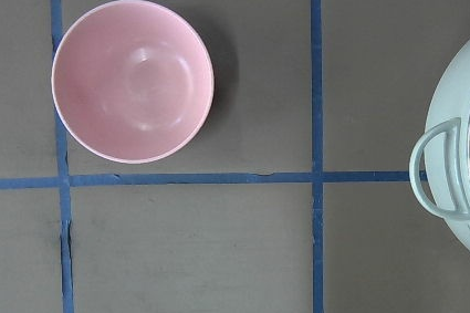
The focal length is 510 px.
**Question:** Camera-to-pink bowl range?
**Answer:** Roughly 18.4 inches

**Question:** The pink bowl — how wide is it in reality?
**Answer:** Roughly 5.3 inches

